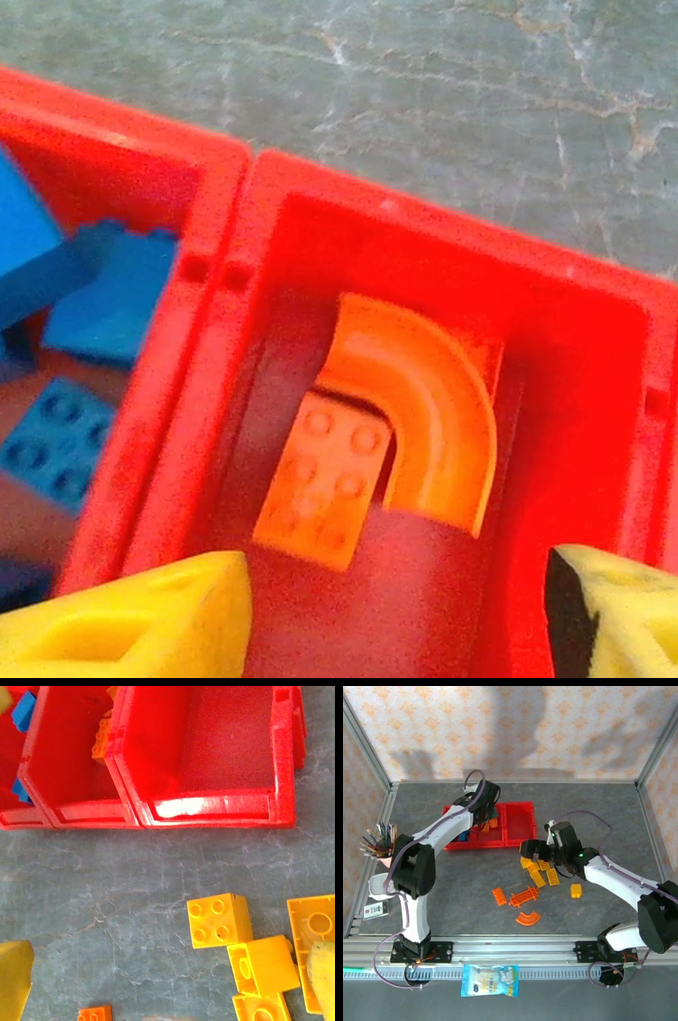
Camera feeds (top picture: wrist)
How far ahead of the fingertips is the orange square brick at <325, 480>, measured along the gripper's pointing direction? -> Roughly 8.6 cm
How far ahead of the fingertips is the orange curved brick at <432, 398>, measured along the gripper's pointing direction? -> Roughly 10.5 cm
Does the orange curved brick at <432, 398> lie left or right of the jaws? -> Right
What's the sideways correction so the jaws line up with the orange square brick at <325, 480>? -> 2.1 cm to the left
